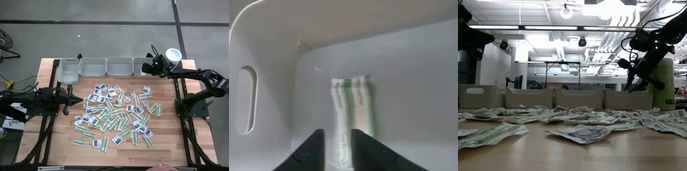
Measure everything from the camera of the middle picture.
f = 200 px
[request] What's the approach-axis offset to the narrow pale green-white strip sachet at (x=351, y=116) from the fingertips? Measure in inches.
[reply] 2.7
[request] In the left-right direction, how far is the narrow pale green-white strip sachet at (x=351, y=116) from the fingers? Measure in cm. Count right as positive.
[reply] +1.7
